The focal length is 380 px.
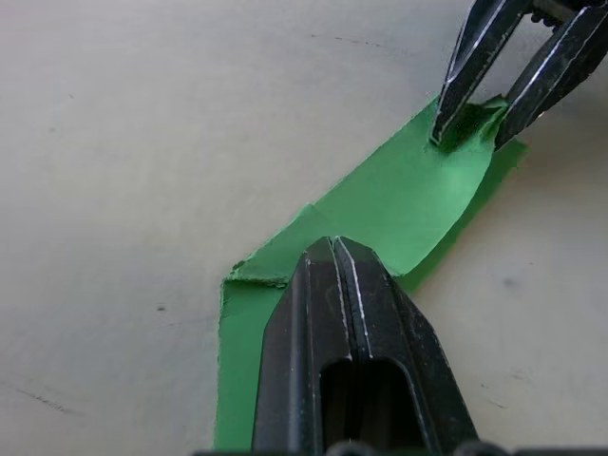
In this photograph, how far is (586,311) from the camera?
10.1cm

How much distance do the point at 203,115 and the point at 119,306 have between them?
0.068 metres

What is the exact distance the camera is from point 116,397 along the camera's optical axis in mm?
83

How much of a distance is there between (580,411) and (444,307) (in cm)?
3.9

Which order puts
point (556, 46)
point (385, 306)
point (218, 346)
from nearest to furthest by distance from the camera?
1. point (385, 306)
2. point (218, 346)
3. point (556, 46)

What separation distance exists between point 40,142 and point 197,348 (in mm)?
85

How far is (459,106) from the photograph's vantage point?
12.3cm

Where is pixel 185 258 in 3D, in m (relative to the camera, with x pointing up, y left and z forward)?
(-0.009, 0.032, 0.100)

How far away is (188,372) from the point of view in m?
0.086

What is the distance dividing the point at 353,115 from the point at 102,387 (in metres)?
0.109

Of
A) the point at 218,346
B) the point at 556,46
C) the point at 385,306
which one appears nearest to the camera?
the point at 385,306

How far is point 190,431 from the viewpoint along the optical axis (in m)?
0.080

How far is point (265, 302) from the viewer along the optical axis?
0.302 ft

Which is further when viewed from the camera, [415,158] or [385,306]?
[415,158]

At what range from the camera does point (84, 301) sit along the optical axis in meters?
0.093

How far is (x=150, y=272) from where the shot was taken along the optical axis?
0.098 meters

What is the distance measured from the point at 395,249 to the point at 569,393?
54mm

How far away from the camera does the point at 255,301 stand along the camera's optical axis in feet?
0.305

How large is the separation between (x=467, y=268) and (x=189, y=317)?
77 millimetres

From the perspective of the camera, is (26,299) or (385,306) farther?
(26,299)

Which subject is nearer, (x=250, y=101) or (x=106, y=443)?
(x=106, y=443)

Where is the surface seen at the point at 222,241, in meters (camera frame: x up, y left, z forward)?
(-0.004, 0.022, 0.103)

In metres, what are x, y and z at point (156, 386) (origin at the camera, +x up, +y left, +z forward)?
(-0.036, 0.033, 0.084)
